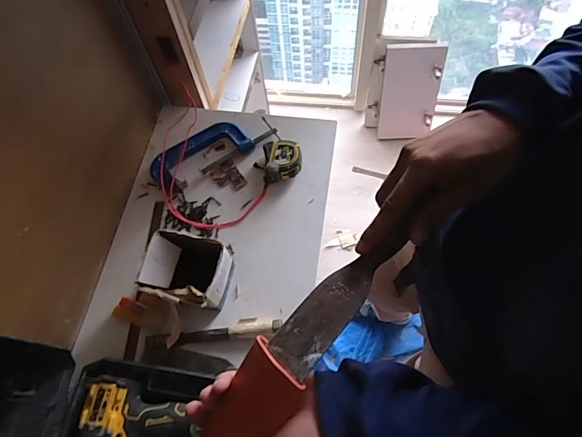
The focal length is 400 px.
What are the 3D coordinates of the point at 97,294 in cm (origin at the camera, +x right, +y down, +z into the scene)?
(-36.1, 14.3, 74.3)

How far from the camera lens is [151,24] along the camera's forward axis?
76.0 cm

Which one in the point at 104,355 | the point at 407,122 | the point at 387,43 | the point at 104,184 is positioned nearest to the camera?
the point at 104,355

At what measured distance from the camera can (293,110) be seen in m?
1.916

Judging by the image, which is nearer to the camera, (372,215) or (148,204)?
(148,204)

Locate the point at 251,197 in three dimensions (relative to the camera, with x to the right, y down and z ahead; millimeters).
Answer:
(-79, -42, 800)

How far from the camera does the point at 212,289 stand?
0.625m

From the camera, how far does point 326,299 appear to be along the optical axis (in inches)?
12.67

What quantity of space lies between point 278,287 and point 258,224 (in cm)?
13.5

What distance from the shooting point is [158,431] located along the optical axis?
1.867ft

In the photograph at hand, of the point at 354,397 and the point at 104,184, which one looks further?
the point at 104,184

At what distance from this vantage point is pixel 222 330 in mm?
684

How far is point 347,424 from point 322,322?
72 mm

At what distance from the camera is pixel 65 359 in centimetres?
60.0

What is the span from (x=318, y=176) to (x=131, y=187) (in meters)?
0.391

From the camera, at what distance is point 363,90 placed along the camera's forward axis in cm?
178.0

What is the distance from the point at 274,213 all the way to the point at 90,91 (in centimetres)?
41.8

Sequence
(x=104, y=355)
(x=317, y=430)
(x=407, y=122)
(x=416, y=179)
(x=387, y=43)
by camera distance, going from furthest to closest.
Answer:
(x=407, y=122) > (x=387, y=43) > (x=104, y=355) > (x=416, y=179) > (x=317, y=430)

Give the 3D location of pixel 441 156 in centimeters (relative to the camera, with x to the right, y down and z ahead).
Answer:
(11.7, -4.8, 30.6)

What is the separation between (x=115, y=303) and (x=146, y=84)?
18.12 inches

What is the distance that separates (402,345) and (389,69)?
104.8 centimetres

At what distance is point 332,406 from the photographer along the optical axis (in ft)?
0.929

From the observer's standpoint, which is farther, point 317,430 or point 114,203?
point 114,203
